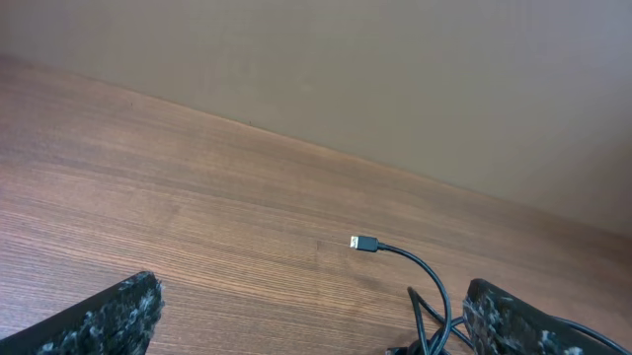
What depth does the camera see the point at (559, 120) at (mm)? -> 629 mm
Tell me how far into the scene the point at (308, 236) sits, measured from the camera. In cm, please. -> 38.9 cm
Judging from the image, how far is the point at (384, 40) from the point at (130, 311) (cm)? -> 56.1 cm
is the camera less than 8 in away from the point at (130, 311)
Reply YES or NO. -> YES
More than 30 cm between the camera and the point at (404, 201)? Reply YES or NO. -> YES
